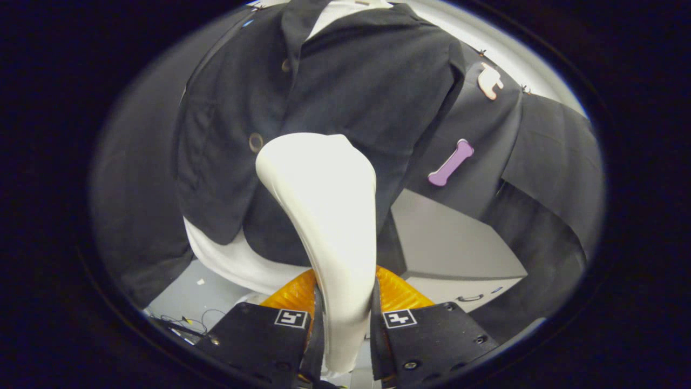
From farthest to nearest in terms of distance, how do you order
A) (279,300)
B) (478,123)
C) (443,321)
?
(478,123) > (279,300) > (443,321)

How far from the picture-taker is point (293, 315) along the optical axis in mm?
62

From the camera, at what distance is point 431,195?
2.538 feet

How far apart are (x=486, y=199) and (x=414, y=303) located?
96.1 cm

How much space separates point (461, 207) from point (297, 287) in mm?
934

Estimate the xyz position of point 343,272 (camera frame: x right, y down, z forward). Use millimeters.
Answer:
(-4, 48, 96)

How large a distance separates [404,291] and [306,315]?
0.200 ft

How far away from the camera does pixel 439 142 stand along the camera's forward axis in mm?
604

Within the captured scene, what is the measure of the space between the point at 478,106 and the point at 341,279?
0.854 m

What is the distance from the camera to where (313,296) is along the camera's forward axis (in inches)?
3.52

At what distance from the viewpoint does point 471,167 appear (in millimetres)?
686

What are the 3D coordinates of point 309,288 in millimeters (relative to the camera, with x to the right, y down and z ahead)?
(-26, 63, 98)

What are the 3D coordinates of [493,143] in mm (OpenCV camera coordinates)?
(692, -320, 604)

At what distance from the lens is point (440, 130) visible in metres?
0.571

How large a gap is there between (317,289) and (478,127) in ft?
2.825

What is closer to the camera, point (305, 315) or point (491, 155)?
point (305, 315)

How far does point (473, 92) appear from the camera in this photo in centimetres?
45.6

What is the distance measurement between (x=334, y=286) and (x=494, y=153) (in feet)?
3.159

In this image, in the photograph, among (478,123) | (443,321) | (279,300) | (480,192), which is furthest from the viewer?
(480,192)

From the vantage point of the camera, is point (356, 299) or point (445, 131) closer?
point (356, 299)

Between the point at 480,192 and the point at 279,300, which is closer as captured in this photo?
the point at 279,300

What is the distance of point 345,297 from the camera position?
9.2 centimetres

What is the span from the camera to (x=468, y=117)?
0.532 metres
